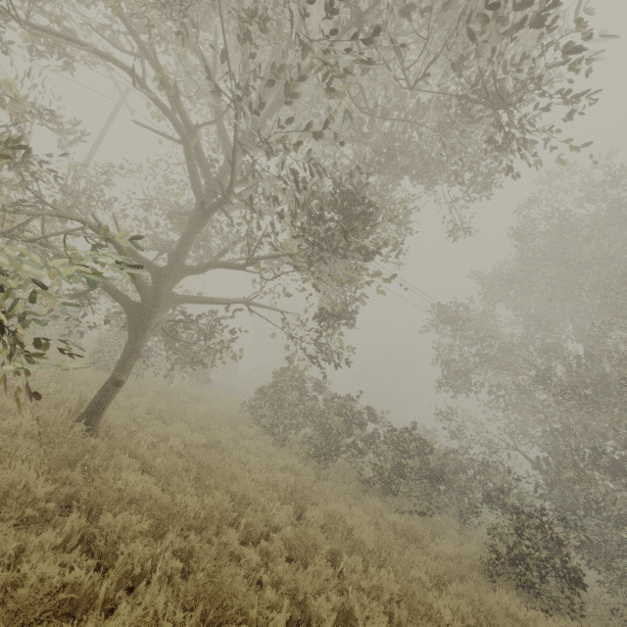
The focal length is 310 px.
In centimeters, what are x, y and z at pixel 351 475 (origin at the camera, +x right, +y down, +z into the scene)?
(146, 628, 1214)

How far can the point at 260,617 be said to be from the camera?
3.84 meters

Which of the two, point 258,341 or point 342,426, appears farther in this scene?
point 258,341

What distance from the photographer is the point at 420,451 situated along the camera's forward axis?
11789mm

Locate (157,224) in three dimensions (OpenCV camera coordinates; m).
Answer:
(-5.05, -2.87, 10.14)

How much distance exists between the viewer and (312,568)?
5.14 meters

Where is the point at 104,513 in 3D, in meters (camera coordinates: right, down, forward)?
(-2.98, 2.86, 4.47)

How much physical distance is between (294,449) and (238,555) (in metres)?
7.81

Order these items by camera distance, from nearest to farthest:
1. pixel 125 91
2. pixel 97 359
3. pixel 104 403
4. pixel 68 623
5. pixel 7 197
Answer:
pixel 68 623
pixel 104 403
pixel 7 197
pixel 97 359
pixel 125 91

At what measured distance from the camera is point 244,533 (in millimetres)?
5625

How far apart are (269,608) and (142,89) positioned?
28.1 feet

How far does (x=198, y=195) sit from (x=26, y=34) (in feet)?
13.4

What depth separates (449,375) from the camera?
14.7 metres

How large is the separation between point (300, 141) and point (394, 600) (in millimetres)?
7716

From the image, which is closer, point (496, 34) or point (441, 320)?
point (496, 34)

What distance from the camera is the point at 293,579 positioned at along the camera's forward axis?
4.77 m

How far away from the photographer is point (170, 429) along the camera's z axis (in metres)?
8.13

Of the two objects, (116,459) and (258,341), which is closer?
(116,459)

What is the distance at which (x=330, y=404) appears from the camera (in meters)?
12.5

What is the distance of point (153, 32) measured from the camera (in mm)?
6973

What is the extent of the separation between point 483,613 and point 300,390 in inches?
367

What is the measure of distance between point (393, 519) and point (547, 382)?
659cm

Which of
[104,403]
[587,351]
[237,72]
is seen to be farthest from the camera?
[237,72]
